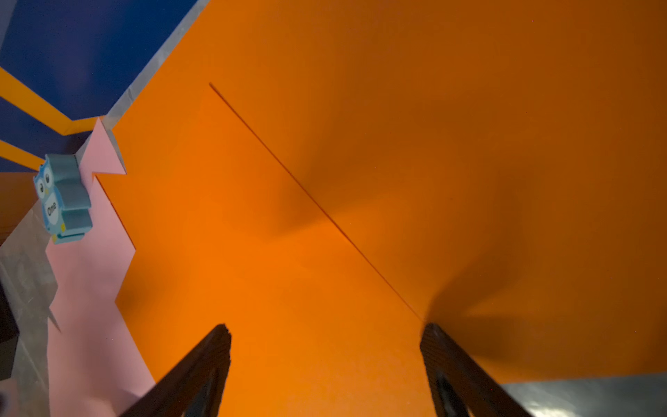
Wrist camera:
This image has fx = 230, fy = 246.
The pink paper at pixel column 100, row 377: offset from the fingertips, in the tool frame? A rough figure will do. Go 10 in to the left, 7 in down and 3 in forward.
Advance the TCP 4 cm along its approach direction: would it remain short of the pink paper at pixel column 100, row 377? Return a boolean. true
